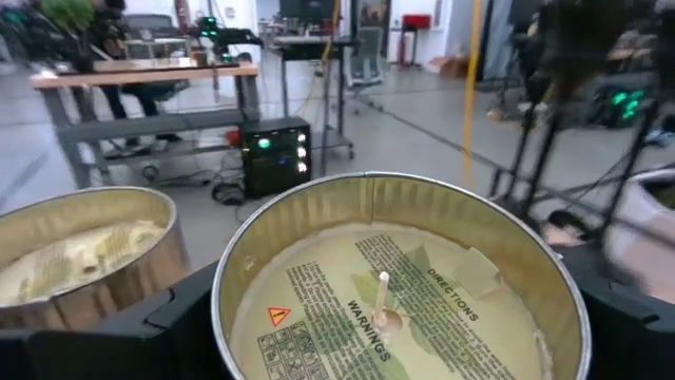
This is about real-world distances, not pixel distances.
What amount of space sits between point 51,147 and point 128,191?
3.94 meters

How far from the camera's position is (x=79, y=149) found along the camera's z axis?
6.944 ft

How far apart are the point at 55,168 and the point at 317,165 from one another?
6.985ft

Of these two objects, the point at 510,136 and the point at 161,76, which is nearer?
the point at 161,76

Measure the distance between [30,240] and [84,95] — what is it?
288.8 cm

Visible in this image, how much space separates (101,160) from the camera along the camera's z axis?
2.39 metres

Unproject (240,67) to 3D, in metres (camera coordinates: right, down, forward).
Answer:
(-0.654, -0.837, 2.246)

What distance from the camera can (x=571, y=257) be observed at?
236 mm

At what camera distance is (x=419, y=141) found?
11.119ft

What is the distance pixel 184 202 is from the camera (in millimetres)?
2334

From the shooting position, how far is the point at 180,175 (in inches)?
103.96

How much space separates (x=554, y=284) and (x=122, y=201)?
17.6cm

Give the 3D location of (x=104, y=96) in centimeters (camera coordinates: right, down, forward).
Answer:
(-178.9, -74.1, 257.3)

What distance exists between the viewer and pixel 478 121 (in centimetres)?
398.4

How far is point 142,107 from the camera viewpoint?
99.60 inches

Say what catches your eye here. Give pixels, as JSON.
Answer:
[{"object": "round metal candle tin", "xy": [401, 285]}]

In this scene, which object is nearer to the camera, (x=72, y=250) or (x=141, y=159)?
(x=72, y=250)

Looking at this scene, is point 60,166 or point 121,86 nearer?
point 121,86
